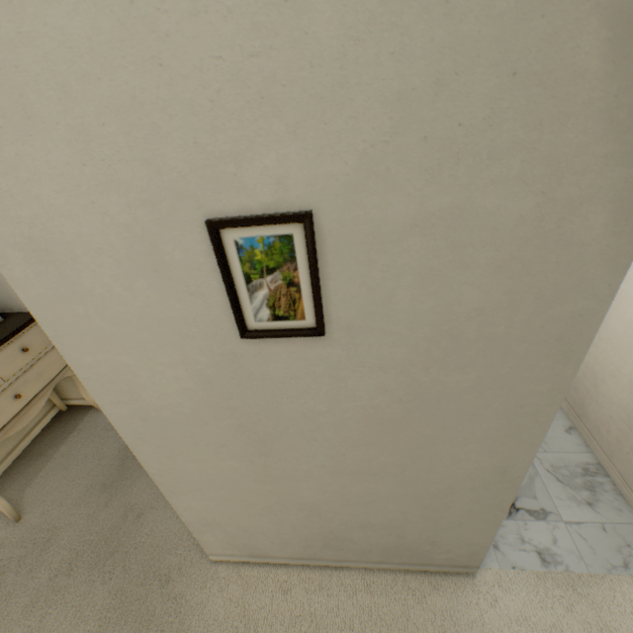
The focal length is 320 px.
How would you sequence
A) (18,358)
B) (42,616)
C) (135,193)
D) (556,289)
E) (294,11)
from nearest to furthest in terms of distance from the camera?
(294,11), (135,193), (556,289), (42,616), (18,358)

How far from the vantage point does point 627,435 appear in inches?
67.1

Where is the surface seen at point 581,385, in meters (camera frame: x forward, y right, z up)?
(2.04, 1.71, -0.44)

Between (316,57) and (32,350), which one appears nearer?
(316,57)

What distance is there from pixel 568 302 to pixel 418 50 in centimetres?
57

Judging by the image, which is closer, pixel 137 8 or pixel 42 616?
pixel 137 8

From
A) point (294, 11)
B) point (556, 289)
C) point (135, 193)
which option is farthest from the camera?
point (556, 289)

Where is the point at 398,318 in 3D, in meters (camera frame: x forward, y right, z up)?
(0.73, 0.19, -0.01)

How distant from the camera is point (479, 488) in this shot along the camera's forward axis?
1.11 m

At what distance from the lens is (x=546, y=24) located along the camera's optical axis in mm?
437

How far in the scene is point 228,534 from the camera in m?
1.50

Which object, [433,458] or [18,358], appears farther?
[18,358]

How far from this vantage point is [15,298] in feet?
7.01

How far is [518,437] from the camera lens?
37.1 inches

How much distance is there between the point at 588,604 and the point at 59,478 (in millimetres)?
3089

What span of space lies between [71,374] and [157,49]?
8.55 feet

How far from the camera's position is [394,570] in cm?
158

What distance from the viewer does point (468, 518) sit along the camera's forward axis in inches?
49.0

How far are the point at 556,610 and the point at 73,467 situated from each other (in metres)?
2.92

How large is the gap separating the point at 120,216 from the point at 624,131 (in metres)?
0.90

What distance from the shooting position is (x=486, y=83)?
0.48 m

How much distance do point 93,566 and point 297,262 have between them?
2.17 meters

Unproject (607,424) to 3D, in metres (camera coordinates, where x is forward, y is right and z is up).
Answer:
(1.84, 1.69, -0.63)
